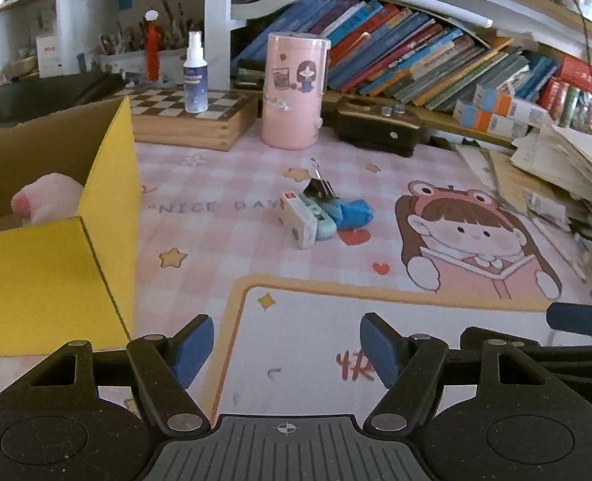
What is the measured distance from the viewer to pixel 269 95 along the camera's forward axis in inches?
17.61

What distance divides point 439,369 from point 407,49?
621 millimetres

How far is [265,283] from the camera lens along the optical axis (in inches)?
11.36

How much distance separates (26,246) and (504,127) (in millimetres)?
704

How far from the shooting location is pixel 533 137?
20.90 inches

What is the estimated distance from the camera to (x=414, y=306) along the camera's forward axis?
0.283m

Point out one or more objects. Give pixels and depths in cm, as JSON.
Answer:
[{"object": "chessboard box", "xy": [191, 119], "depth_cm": 44.6}, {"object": "pink plush", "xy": [47, 199], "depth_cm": 23.5}, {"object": "white box", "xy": [296, 218], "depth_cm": 31.8}, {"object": "spray bottle", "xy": [194, 73], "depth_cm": 41.7}, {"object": "black binder clip", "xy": [319, 188], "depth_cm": 36.1}, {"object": "mint correction tape", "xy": [324, 220], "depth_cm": 33.7}]

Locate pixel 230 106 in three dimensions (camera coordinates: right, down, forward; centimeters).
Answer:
(-9.7, -19.8, 48.4)

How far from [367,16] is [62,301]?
2.027ft

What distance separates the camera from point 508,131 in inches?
21.60

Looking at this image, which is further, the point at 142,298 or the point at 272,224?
the point at 272,224

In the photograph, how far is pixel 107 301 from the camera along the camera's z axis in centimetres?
19.1

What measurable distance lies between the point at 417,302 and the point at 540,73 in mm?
596

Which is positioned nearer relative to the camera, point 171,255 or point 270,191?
point 171,255

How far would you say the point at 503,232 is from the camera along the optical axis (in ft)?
1.254

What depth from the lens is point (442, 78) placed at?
565 millimetres

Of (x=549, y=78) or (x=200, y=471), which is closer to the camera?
(x=200, y=471)

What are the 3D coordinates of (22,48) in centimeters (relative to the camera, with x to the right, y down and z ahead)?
(-87.8, -61.8, 72.7)
